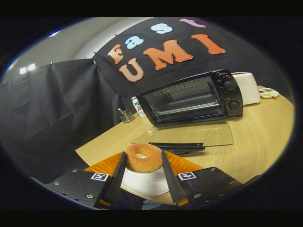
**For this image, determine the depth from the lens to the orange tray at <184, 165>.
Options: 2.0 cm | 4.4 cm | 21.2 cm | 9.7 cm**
9.7 cm

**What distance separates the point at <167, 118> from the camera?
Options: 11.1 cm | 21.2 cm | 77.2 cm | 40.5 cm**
40.5 cm

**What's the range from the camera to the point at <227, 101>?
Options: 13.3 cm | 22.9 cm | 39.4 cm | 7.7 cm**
22.9 cm

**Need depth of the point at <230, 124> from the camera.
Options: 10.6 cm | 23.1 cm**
23.1 cm

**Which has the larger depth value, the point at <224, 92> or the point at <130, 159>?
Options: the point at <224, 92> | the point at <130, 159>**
the point at <224, 92>

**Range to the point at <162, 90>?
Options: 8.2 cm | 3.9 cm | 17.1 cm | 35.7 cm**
35.7 cm

